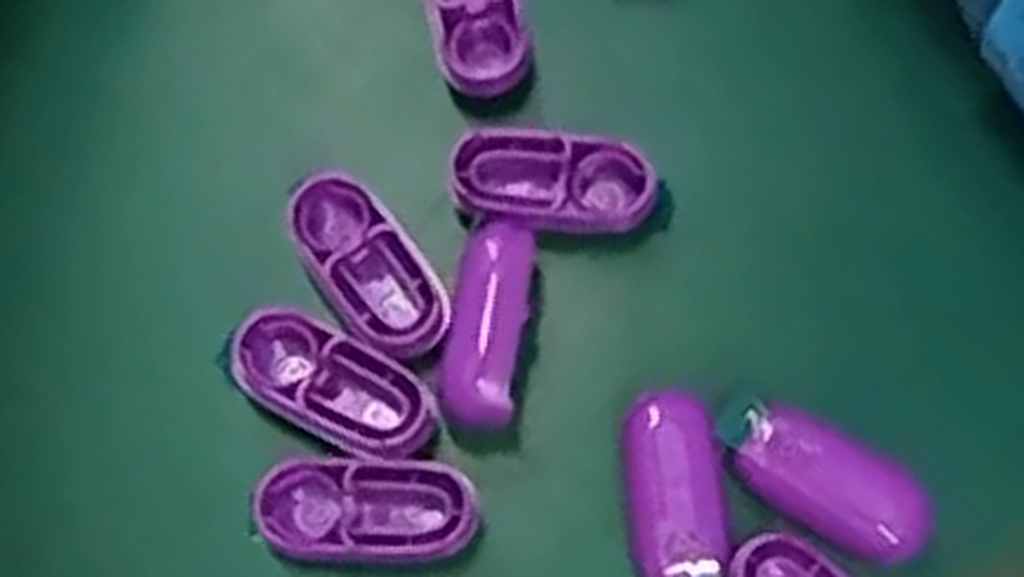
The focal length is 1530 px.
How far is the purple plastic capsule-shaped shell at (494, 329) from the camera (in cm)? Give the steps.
Opposite edges: (506, 222), (470, 435)
Physical size ≈ 3.5 cm
Size in pixels = √((506 - 470)² + (435 - 222)²) = 216 px
Distance = focal length · physical size / size in pixels = 1530 · 3.5 / 216 = 24.8 cm
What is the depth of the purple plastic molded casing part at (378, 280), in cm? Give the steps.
Opposite edges: (305, 178), (432, 361)
Physical size ≈ 3.6 cm
Size in pixels = √((432 - 305)² + (361 - 178)²) = 223 px
Distance = focal length · physical size / size in pixels = 1530 · 3.6 / 223 = 24.7 cm
